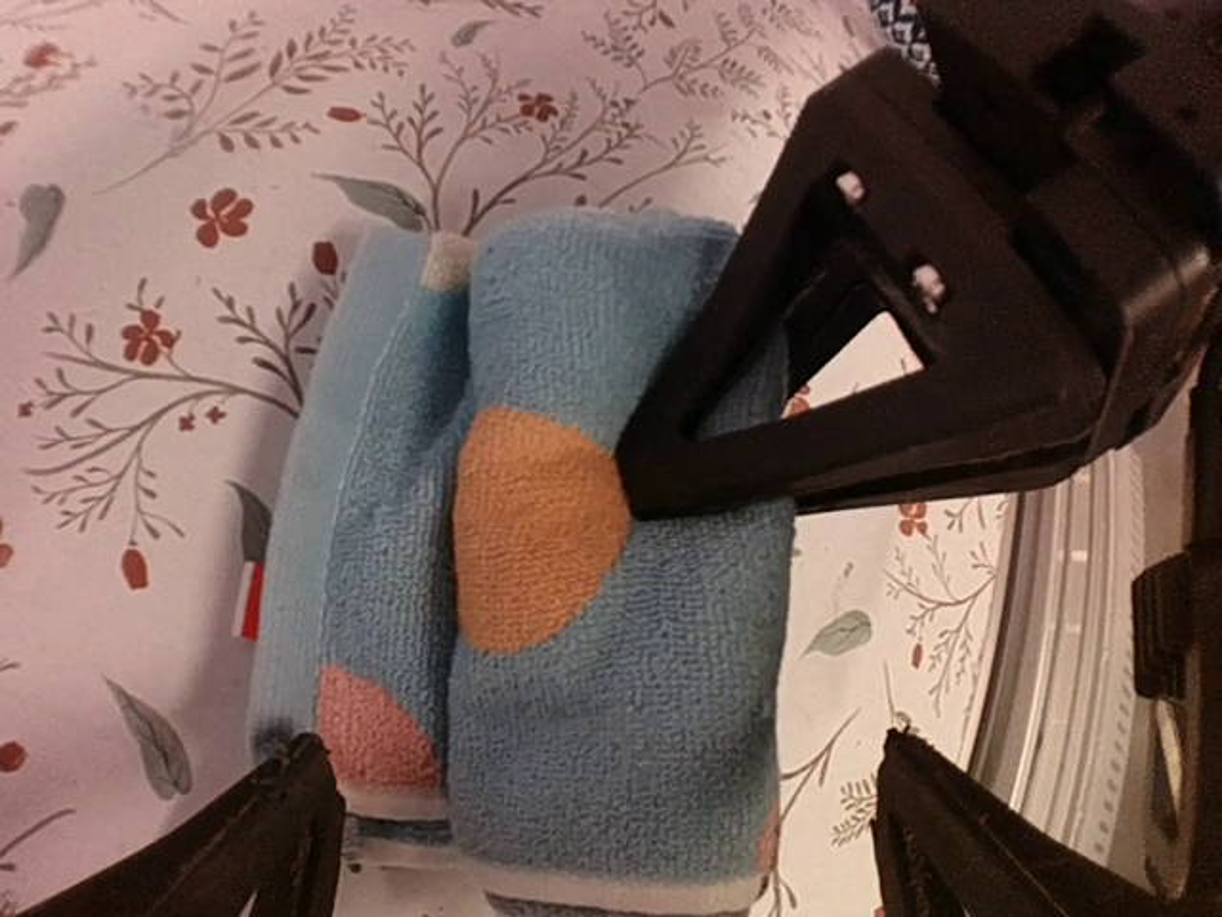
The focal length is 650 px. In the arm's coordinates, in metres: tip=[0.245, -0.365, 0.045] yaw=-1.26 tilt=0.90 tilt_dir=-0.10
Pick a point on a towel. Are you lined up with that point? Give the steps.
Towel: pixel (531, 673)
Where the gripper would land if it went straight down: (607, 778)
Error right in the image ≈ -0.011 m
Error up in the image ≈ 0.017 m
Image right, in the arm's axes = (cos(yaw), sin(yaw)) = (cos(-1.26), sin(-1.26)) = (0.306, -0.952)
Image up, in the arm's axes = (-sin(yaw), cos(yaw)) = (0.952, 0.306)
Move = error right × image right + error up × image up = -0.011 × (0.306, -0.952) + 0.017 × (0.952, 0.306) = (0.013, 0.016) m
New position = tip + move = (0.245, -0.365) + (0.013, 0.016) = (0.258, -0.349) m
Length of the move = √(0.013² + 0.016²) = 0.021 m
Lined up (within 0.02 m)? 0.021 ≥ 0.02, so no
